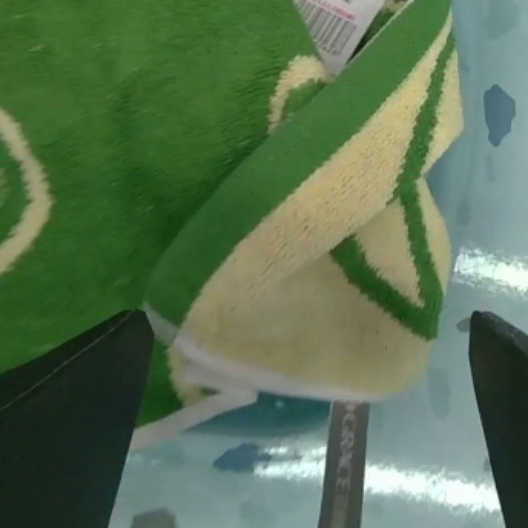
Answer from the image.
Q: how much do we shift the wrist sideways to center the fingers on the green towel at x=72, y=57
I need it in millimeters. A rough figure will do.
A: 71 millimetres to the left
Q: How far off is the small grey tag at x=338, y=527 from the hand's fingertips? I need it in millimeters. A rough figure will do.
A: 108 millimetres
Q: Tool tip moves 110 millimetres along its heading. Still short of the green towel at x=72, y=57 afterwards? Reply YES or NO.
A: NO
